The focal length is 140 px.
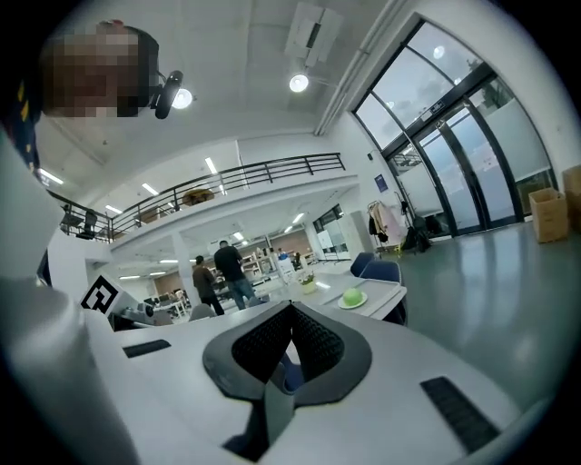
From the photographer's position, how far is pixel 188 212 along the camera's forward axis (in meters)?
2.72

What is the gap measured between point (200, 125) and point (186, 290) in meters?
4.35

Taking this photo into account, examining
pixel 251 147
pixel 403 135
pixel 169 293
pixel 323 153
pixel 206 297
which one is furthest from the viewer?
pixel 169 293

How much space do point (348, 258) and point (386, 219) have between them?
9.072ft

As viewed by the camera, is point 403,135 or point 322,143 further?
point 322,143

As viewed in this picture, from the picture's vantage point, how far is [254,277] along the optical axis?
3.01m

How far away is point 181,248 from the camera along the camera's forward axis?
268.3 centimetres

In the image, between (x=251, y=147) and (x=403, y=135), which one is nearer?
(x=403, y=135)

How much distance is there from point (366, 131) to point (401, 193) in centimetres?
215.2

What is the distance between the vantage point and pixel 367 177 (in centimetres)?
368.5

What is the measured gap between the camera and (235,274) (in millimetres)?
2280

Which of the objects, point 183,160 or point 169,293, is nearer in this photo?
point 183,160

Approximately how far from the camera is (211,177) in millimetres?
3246

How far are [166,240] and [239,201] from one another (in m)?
2.22

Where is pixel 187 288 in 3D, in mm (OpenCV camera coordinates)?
(-2352, 1183, 2568)

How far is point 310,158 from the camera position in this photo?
4068mm

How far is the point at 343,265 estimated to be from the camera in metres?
4.92

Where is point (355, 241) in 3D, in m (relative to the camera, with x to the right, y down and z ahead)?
(2.169, 0.178, 4.455)

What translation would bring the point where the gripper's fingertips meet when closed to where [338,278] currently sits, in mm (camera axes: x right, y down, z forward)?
(414, 320, 1042)

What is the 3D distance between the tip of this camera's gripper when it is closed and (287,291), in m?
1.30

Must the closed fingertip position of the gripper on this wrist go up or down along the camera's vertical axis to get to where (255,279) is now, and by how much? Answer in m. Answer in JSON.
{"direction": "down", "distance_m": 0.932}

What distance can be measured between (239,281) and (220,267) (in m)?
0.45

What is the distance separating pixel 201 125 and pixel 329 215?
588.5cm

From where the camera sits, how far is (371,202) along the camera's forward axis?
359.0 centimetres

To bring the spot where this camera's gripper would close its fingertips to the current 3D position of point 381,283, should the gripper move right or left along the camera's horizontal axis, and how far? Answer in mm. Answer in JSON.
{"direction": "right", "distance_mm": 517}

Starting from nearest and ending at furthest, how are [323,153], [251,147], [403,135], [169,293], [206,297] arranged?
[206,297]
[403,135]
[251,147]
[323,153]
[169,293]

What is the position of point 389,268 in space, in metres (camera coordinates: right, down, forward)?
(0.613, 0.203, 0.745)
